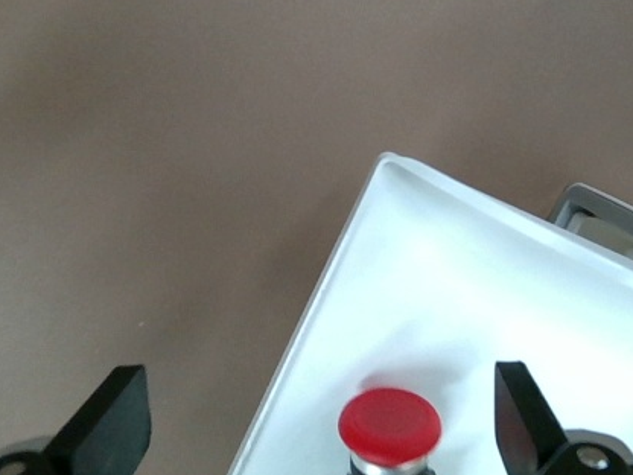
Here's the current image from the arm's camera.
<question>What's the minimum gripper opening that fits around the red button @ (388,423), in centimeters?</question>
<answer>Looks like 3.9 centimeters.</answer>
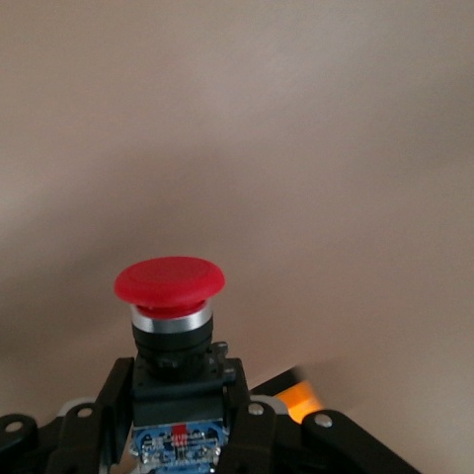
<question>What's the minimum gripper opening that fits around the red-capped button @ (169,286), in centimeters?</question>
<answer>Looks like 3.6 centimeters.</answer>
